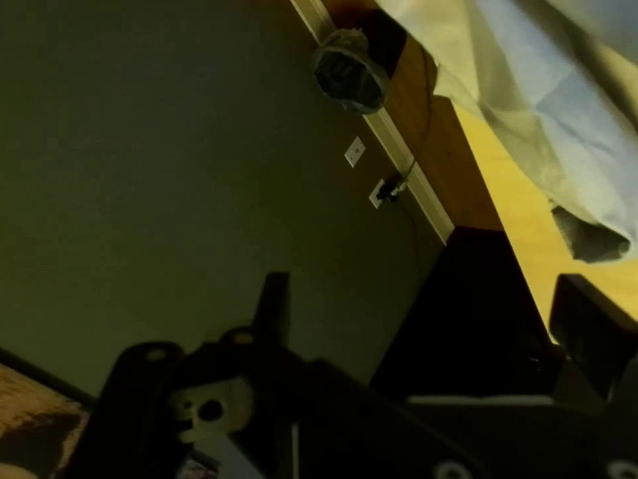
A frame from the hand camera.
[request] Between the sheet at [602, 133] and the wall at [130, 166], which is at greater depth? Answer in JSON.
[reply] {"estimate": "wall"}
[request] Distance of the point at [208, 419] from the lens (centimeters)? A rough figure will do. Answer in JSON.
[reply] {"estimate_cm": 12}
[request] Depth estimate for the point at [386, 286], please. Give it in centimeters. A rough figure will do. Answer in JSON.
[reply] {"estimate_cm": 197}
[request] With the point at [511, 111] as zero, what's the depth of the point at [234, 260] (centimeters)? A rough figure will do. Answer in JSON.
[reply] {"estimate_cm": 128}
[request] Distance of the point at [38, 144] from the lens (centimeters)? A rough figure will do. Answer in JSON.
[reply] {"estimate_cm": 114}
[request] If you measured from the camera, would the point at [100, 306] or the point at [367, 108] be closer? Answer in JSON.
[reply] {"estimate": "point at [100, 306]"}
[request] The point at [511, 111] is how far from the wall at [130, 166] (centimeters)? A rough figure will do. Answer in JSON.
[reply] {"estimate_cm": 121}
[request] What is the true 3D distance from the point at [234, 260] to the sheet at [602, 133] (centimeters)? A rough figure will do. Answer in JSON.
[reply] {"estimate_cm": 135}
